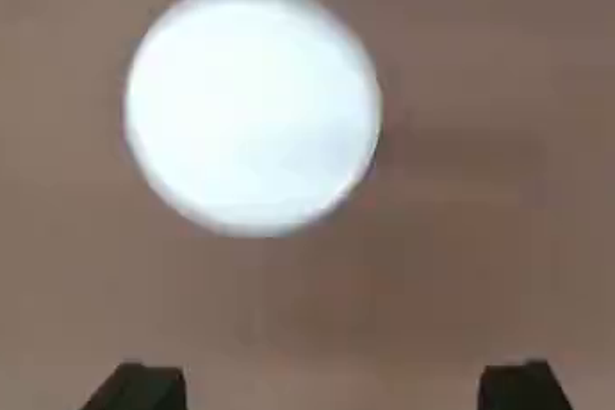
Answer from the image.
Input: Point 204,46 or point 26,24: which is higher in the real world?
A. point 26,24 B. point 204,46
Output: B
